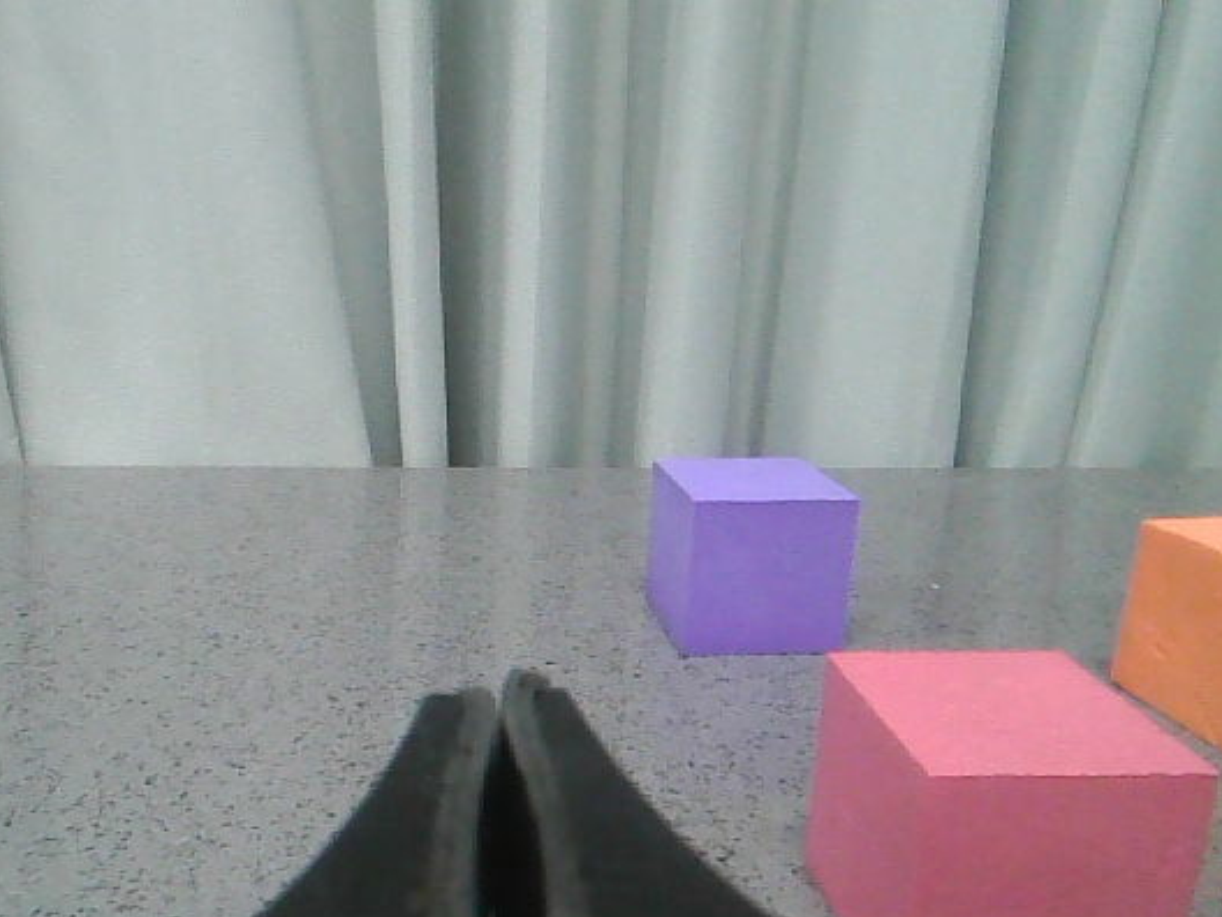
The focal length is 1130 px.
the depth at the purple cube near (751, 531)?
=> 0.40 metres
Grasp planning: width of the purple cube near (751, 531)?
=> 0.08 metres
